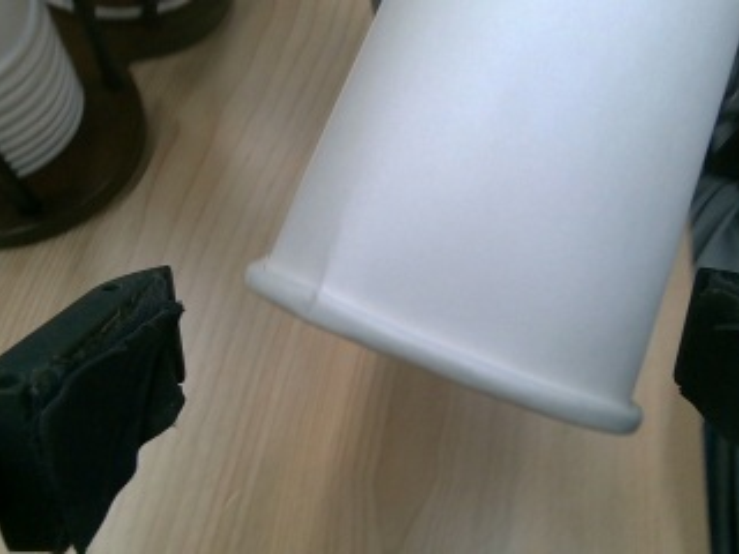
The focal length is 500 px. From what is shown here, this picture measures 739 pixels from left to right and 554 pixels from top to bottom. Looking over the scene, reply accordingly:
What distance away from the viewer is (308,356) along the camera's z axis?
193 mm

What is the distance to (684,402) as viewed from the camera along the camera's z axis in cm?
21.7

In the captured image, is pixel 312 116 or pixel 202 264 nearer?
pixel 202 264

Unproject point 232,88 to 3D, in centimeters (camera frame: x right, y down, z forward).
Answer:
(-6.5, -8.9, 23.6)

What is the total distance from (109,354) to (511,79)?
6.9 centimetres

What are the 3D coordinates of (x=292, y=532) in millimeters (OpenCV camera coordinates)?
(-26, 86, 169)

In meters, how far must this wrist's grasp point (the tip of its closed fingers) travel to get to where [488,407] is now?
0.104

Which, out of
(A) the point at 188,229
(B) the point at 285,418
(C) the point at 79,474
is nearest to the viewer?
(C) the point at 79,474

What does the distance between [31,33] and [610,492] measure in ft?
0.865

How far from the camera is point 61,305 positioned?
0.183m

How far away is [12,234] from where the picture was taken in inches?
7.11

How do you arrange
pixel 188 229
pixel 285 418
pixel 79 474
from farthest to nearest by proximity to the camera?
pixel 188 229 > pixel 285 418 > pixel 79 474

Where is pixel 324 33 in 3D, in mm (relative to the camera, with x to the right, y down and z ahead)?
(-23, -128, 260)

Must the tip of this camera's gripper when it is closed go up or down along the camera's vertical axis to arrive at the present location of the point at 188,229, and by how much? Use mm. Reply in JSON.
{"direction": "up", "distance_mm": 26}

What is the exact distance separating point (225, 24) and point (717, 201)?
0.282 meters

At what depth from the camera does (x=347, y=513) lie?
0.571 ft

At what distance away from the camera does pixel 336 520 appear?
6.79 inches

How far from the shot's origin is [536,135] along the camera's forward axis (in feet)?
0.238

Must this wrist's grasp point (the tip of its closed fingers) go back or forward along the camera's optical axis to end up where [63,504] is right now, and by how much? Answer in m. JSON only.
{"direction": "back", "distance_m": 0.054}

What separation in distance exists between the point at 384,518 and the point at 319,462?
30mm

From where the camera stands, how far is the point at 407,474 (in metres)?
0.183

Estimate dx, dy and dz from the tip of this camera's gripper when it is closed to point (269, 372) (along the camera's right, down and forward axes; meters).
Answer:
(-0.049, 0.029, 0.075)

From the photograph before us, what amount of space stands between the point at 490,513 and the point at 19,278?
19.4cm

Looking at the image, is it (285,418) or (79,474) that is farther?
(285,418)

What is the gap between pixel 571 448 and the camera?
199mm

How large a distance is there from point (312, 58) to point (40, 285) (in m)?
0.162

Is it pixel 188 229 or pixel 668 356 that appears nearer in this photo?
pixel 188 229
